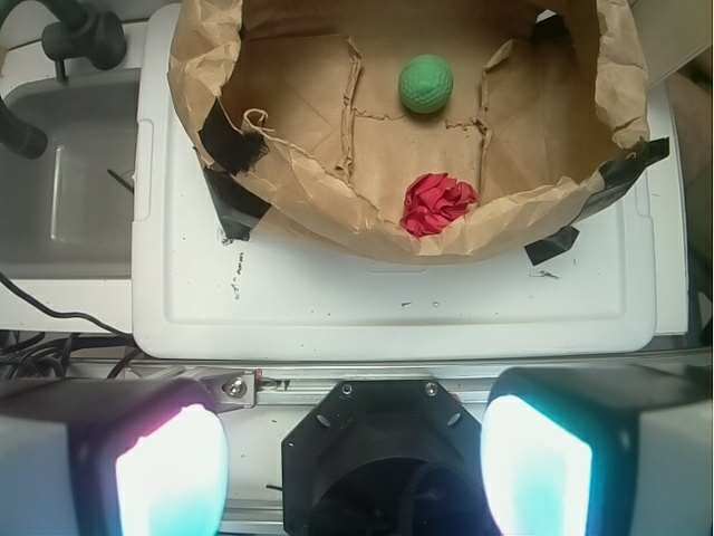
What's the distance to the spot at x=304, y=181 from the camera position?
160 millimeters.
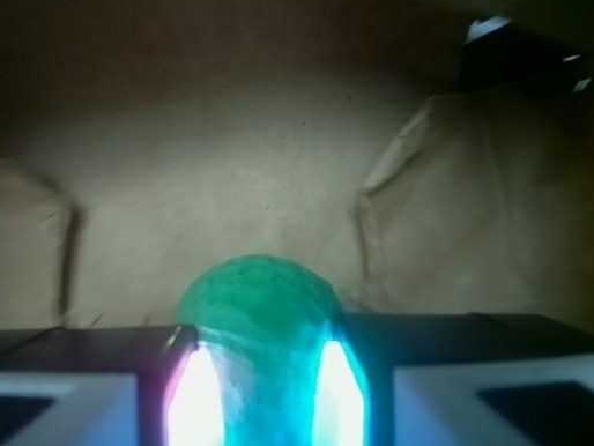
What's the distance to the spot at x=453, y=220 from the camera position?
133 millimeters.
